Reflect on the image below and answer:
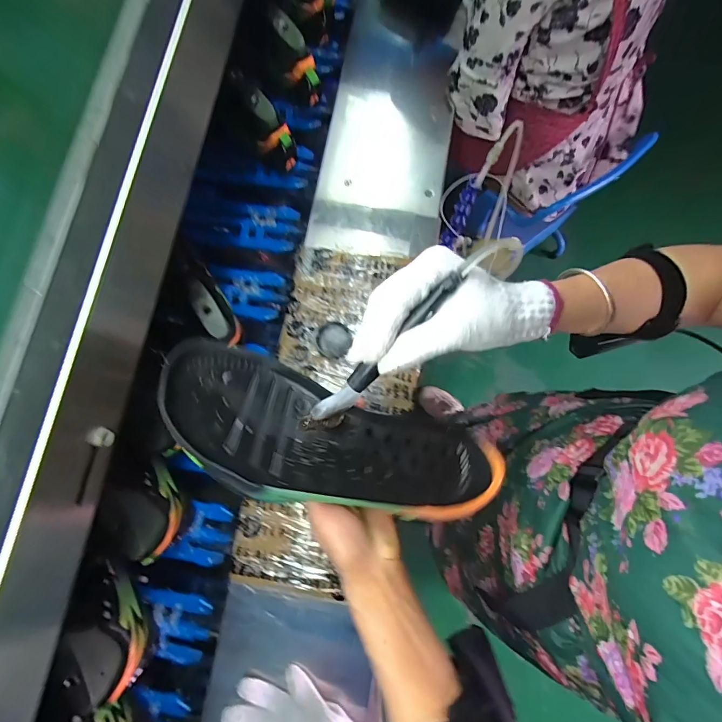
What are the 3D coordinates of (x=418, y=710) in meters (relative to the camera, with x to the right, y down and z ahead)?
(0.042, 0.254, 0.281)

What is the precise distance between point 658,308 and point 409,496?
26.9 cm

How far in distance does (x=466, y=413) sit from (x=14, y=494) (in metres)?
0.577

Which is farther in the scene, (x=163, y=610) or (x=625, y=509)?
(x=163, y=610)

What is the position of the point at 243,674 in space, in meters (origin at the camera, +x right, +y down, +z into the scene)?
(-0.172, 0.458, 0.567)

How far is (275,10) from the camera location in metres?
0.666

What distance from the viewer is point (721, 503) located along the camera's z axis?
0.185m

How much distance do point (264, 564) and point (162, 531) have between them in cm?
15.6

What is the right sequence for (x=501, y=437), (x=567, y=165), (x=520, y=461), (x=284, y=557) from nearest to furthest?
(x=520, y=461)
(x=501, y=437)
(x=284, y=557)
(x=567, y=165)

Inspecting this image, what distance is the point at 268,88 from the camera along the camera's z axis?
2.520ft

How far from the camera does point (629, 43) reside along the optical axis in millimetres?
681

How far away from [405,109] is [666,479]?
1.192 m

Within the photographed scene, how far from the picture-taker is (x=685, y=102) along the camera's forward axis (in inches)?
42.76

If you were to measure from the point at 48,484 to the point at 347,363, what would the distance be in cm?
48.8

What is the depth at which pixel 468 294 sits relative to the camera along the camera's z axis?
27.9 centimetres

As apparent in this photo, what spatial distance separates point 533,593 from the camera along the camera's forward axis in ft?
1.179

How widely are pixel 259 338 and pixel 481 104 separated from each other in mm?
658

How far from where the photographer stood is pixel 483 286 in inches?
11.06

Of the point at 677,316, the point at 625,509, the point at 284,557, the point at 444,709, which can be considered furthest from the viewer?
the point at 284,557

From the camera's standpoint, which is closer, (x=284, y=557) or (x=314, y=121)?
(x=284, y=557)

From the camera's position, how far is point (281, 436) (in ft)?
1.058

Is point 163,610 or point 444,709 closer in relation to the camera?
point 444,709

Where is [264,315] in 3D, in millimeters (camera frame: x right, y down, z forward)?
(-176, -83, 706)
